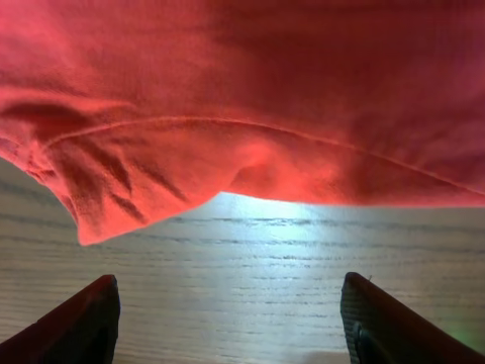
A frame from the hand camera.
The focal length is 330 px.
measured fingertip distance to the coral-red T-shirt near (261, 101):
6 cm
